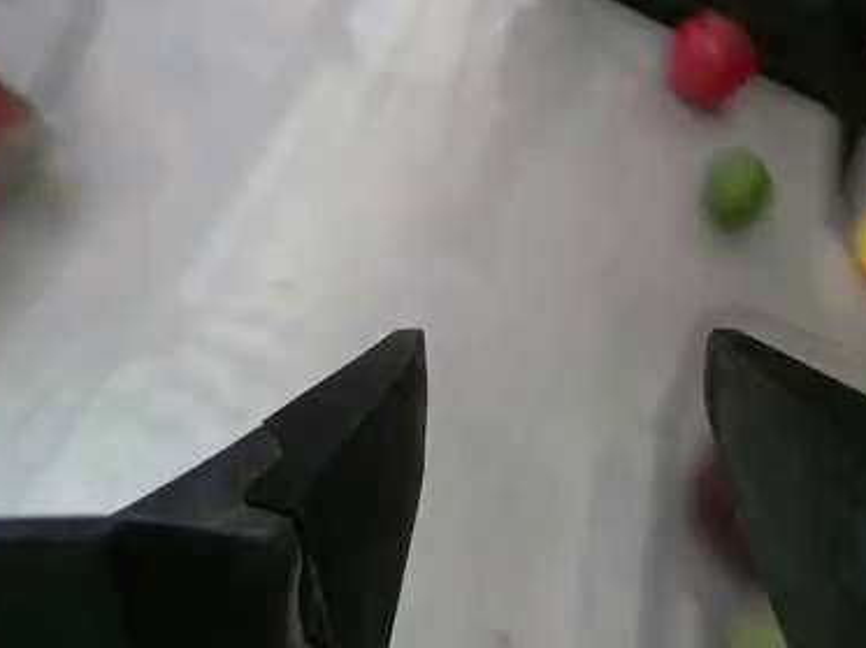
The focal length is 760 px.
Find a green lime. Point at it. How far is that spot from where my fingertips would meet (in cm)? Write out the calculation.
Where the fingertips would meet: at (567, 368), depth ≈ 11.0 cm
Green lime: at (739, 184), depth ≈ 49.9 cm
Forward = object depth - fingertip depth = 49.9 - 11.0 = 38.9 cm
Right of the fingertips ≈ 15.0 cm
Down from the fingertips ≈ -5.4 cm
Straight-line distance = √(forward² + right² + down²) = √(38.9² + 15.0² + (-5.4)²) = 42.0 cm
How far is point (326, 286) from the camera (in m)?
0.400
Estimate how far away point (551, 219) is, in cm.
47.7
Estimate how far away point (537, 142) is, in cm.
51.0
